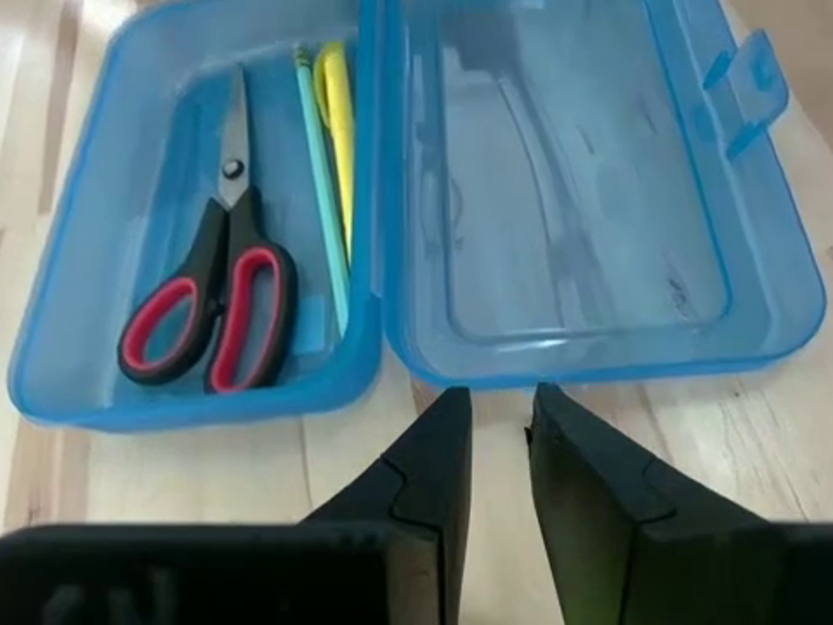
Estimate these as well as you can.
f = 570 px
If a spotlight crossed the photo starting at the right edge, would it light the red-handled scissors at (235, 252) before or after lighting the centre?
After
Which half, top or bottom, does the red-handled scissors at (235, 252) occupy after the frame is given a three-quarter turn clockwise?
Bottom
